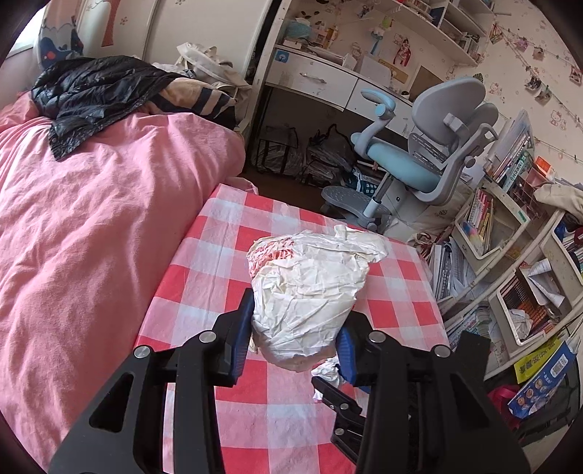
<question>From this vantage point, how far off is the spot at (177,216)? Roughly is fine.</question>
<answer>About 33 centimetres from the camera.</answer>
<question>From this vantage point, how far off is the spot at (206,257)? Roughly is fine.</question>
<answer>About 31 centimetres from the camera.</answer>
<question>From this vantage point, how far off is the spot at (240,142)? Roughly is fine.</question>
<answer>About 59 centimetres from the camera.</answer>
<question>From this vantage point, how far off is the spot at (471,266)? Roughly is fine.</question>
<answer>About 74 centimetres from the camera.</answer>
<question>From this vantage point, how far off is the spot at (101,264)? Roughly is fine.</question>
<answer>About 19 centimetres from the camera.</answer>
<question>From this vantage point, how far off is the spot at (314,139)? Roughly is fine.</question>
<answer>About 146 centimetres from the camera.</answer>
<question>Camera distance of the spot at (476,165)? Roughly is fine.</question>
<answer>About 91 centimetres.</answer>
